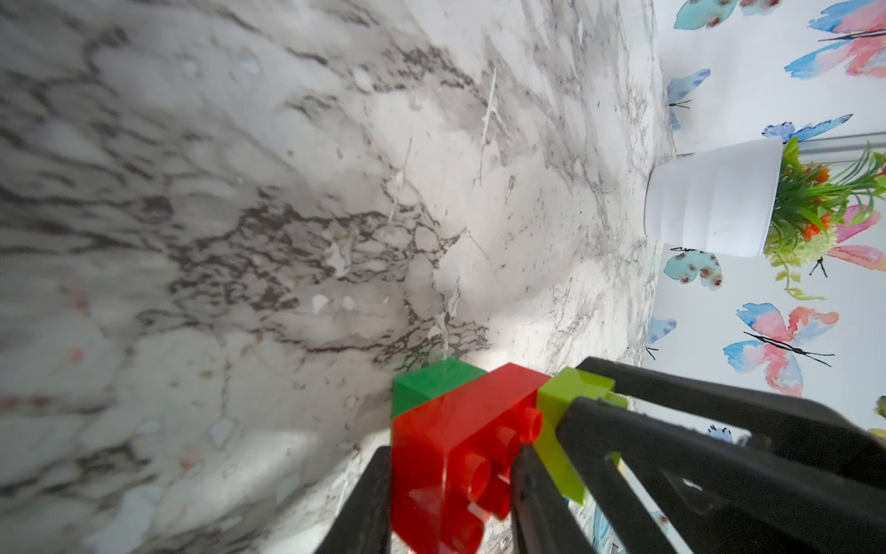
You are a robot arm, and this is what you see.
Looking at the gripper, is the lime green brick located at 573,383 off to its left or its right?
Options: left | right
right
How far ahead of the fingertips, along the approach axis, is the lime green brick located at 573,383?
0.014 m
